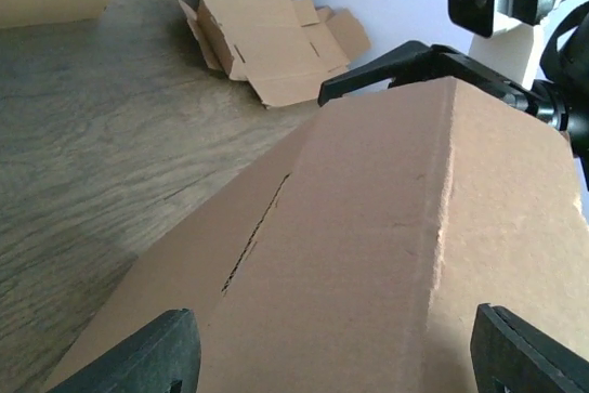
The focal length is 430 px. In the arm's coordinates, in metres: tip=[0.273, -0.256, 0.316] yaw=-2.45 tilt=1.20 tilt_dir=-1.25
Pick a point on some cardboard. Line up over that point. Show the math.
Cardboard: at (337, 269)
Spot straight below the gripper: (259, 355)
Gap right in the picture ≈ 0.014 m
Gap up in the picture ≈ 0.025 m
Picture right, in the arm's axes = (cos(yaw), sin(yaw)) = (cos(-2.45), sin(-2.45)) = (-0.770, -0.638)
Picture up, in the arm's axes = (-sin(yaw), cos(yaw)) = (0.638, -0.770)
Move = gap right × picture right + gap up × picture up = 0.014 × (-0.770, -0.638) + 0.025 × (0.638, -0.770) = (0.005, -0.028) m
Target = tip + move = (0.273, -0.256) + (0.005, -0.028) = (0.278, -0.284) m
Distance to move = √(0.005² + (-0.028)²) = 0.028 m
Lined up before the move (within 0.02 m)? 0.028 ≥ 0.02, so no
